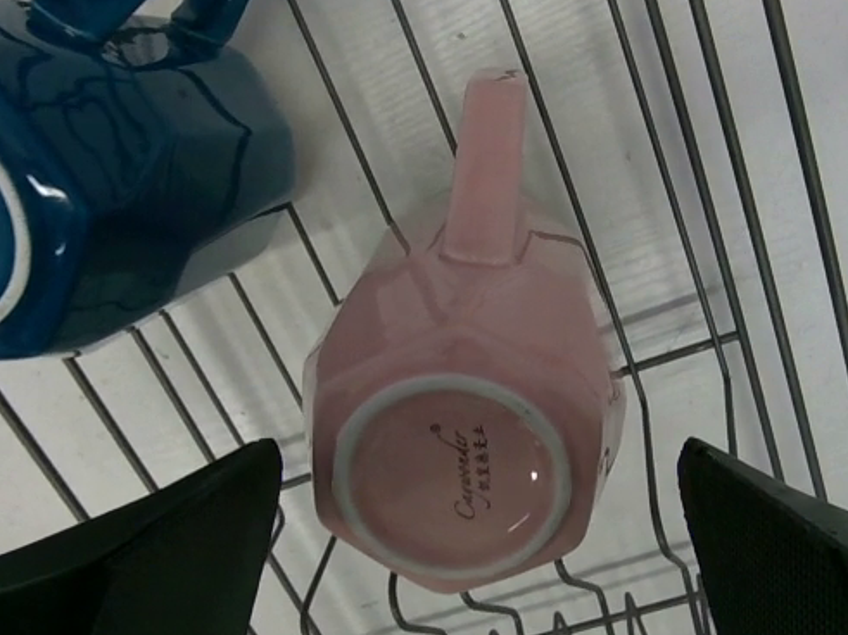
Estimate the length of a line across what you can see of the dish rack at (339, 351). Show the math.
Actual span ≈ 34.7 cm
Endpoints: (0, 416), (840, 256)
Span in the image = sqrt((840 - 0)^2 + (416 - 256)^2) = 855 px
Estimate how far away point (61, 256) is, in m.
0.124
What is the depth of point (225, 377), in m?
0.278
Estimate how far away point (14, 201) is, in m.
0.118
